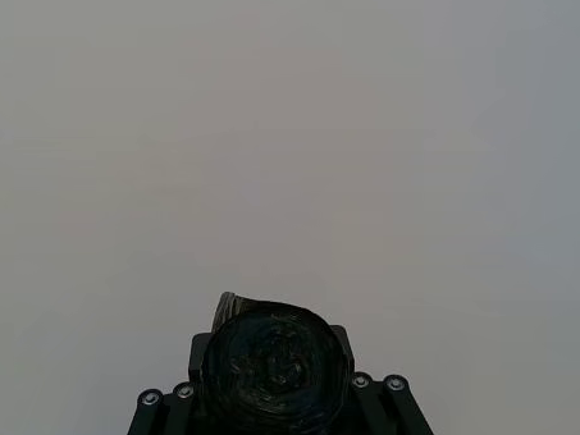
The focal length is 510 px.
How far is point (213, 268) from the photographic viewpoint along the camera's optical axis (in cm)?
46.1

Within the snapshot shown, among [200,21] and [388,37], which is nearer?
[388,37]

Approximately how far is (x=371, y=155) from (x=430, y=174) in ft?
0.151

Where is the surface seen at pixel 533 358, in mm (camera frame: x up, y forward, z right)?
(-104, 386, 178)

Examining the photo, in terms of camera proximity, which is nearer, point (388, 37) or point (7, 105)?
point (388, 37)

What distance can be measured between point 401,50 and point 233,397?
30.8cm

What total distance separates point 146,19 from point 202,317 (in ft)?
0.914

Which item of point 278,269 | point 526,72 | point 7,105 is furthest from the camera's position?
point 7,105

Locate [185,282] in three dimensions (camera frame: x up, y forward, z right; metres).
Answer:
(-0.061, 0.474, -0.099)

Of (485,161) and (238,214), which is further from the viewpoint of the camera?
(238,214)

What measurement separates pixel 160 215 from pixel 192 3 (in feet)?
0.634

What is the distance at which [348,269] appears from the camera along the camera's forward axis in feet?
1.376

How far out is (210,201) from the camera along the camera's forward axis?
1.476 feet

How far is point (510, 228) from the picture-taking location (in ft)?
1.221

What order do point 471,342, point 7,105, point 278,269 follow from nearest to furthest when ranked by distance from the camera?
point 471,342, point 278,269, point 7,105

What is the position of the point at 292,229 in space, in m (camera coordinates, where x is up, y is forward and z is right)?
(-0.010, 0.429, 0.002)

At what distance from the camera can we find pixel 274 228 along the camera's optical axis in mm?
434

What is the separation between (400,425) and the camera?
0.138 meters

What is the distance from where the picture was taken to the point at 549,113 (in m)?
0.348

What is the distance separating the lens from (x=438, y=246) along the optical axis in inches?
15.42

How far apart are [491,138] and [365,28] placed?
0.400 ft

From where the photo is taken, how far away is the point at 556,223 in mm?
361

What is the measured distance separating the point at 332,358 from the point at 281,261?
0.974 feet
